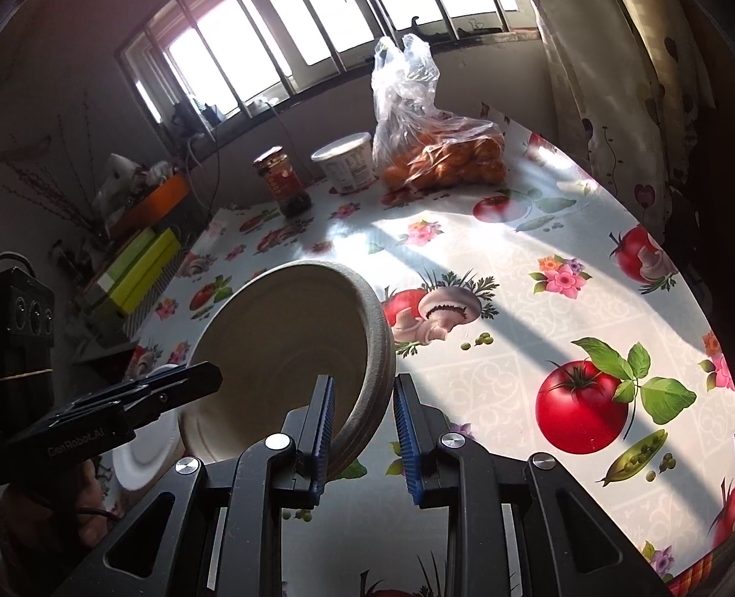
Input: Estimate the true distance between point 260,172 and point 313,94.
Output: 29.0cm
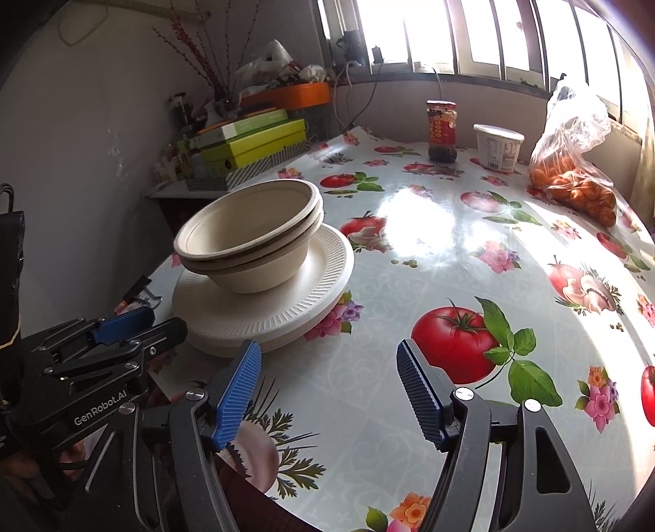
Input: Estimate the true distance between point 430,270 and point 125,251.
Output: 113.6cm
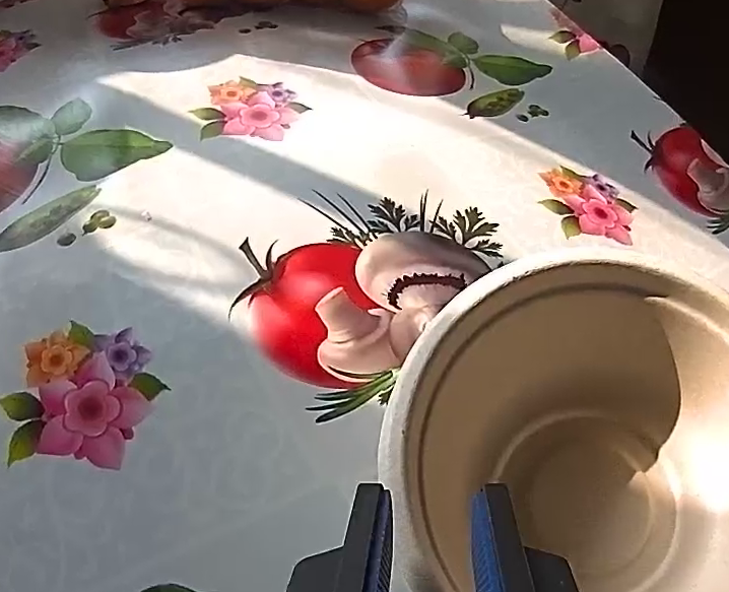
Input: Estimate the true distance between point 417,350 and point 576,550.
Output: 8.1cm
